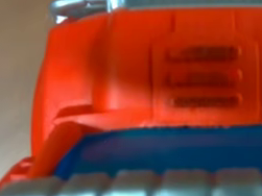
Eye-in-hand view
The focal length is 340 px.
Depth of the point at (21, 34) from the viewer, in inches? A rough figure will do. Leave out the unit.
13
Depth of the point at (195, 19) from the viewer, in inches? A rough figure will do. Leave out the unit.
3
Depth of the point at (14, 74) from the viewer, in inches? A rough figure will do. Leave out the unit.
13
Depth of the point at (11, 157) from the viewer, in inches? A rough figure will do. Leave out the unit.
13
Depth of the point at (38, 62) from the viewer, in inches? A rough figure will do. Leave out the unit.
13
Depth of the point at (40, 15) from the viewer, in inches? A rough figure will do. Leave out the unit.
13
